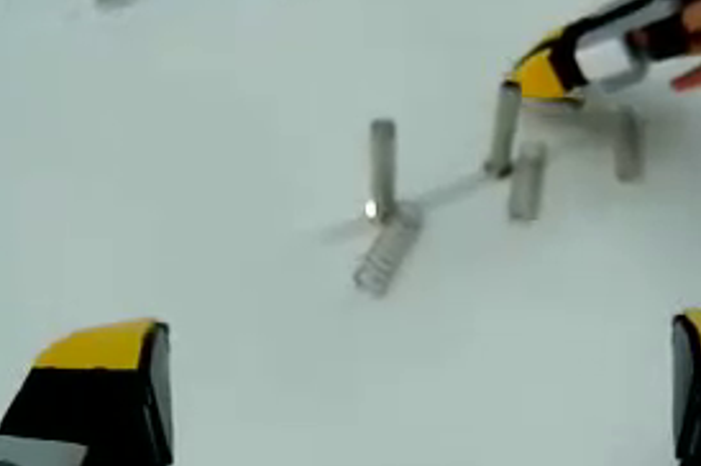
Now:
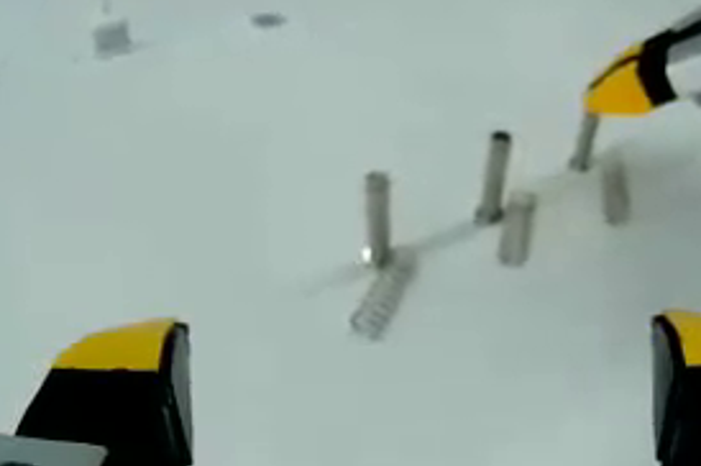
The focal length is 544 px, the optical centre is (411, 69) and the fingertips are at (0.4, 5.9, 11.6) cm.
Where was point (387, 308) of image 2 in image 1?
[391, 264]
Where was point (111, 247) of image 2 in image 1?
[105, 206]
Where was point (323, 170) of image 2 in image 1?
[325, 121]
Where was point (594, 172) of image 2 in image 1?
[606, 128]
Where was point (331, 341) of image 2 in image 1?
[333, 299]
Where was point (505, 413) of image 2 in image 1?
[513, 378]
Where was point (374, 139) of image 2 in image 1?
[377, 89]
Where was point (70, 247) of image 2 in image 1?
[64, 206]
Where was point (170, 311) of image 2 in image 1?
[153, 303]
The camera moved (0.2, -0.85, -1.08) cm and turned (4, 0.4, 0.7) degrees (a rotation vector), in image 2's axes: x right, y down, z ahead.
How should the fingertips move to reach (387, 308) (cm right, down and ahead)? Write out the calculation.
Match in image 1: (391, 264)
Lens distortion: too large to triangulate
Depth ≈ 25.2 cm
Right of the camera ≈ -1.2 cm
Down from the camera ≈ 11.9 cm
From the fingertips = (right, down, depth) - fingertips = (-1.2, 11.9, 25.2) - (0.4, 5.9, 11.6) = (-1.6, 6.0, 13.6) cm
Would the fingertips close on that exact spot? no
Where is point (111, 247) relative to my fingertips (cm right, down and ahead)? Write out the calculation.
Match in image 1: (105, 206)
Lens distortion: too large to triangulate
Depth ≈ 27.1 cm
Right of the camera ≈ -17.6 cm
Down from the camera ≈ 10.4 cm
From the fingertips = (right, down, depth) - fingertips = (-17.6, 10.4, 27.1) - (0.4, 5.9, 11.6) = (-18.0, 4.5, 15.5) cm
Would the fingertips close on that exact spot? no
